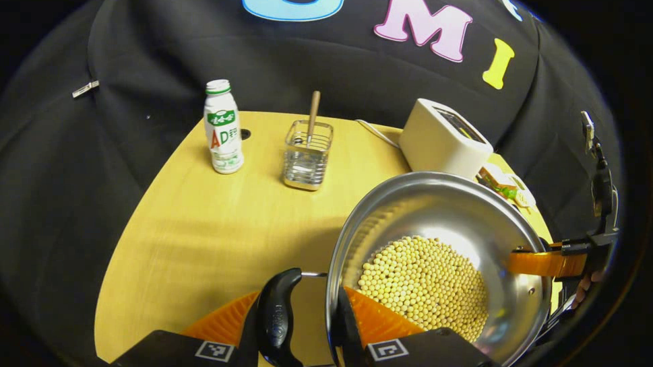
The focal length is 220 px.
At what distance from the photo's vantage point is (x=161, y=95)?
1.655 feet

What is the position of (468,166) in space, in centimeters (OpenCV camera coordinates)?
(29.7, -4.4, 38.5)

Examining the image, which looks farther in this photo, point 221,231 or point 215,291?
point 221,231

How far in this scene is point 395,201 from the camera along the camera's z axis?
20.3 cm

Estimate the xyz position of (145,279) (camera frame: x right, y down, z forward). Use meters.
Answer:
(-0.250, 0.150, 0.196)

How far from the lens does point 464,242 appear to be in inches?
8.92

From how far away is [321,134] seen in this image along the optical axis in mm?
410

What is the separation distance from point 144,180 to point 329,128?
69.1 centimetres

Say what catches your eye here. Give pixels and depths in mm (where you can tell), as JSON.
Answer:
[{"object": "steel pot", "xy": [449, 210], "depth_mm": 225}, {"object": "wire basket", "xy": [307, 153]}, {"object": "drink bottle", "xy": [222, 126], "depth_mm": 318}]

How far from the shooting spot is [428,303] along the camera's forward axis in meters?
0.17

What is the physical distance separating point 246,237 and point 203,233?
0.227ft

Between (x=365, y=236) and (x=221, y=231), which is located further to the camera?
(x=221, y=231)

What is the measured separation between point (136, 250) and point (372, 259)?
336mm

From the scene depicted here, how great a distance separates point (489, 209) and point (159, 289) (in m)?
0.44

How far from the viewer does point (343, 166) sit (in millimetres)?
484

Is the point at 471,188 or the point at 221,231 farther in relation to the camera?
the point at 221,231

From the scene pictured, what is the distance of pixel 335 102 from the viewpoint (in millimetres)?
702

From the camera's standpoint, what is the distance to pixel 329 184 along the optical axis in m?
0.43
